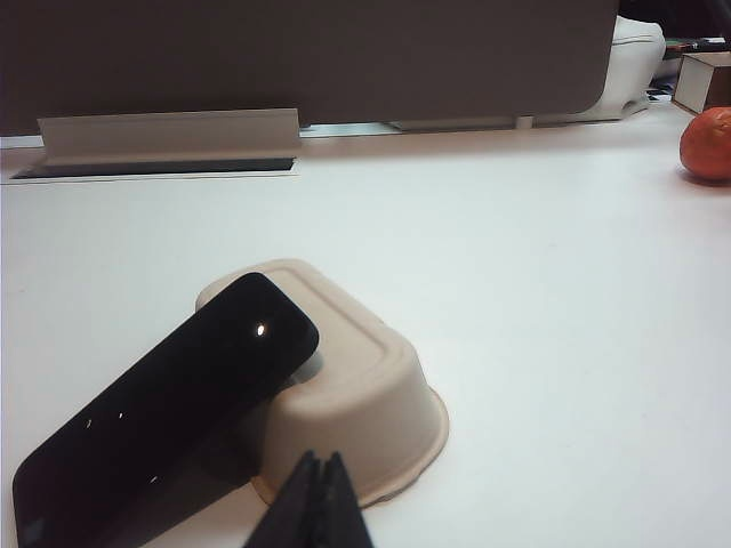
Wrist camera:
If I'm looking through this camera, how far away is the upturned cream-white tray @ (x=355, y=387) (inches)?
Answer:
9.8
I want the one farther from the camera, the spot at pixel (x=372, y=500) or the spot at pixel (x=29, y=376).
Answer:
spot at pixel (x=29, y=376)
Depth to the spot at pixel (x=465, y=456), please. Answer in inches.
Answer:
10.8
